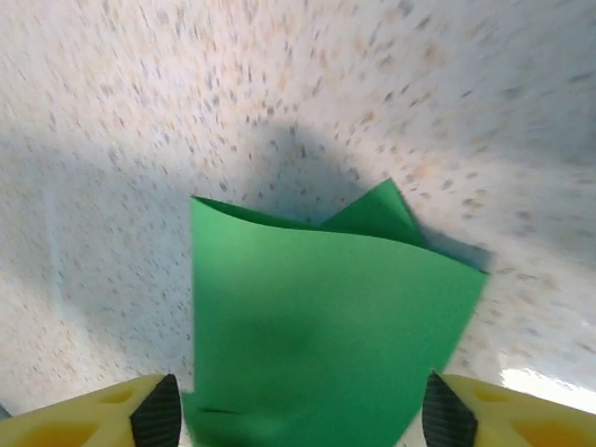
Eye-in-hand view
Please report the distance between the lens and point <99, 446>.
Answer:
It's about 6.3 cm away.
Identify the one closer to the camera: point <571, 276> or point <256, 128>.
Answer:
Point <571, 276> sits closer.
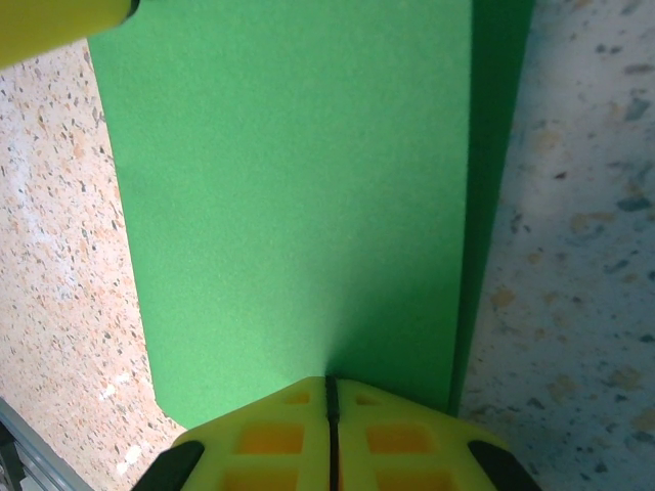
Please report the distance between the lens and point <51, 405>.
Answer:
It's about 22.4 cm away.
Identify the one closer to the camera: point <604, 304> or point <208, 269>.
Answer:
Point <604, 304> sits closer.
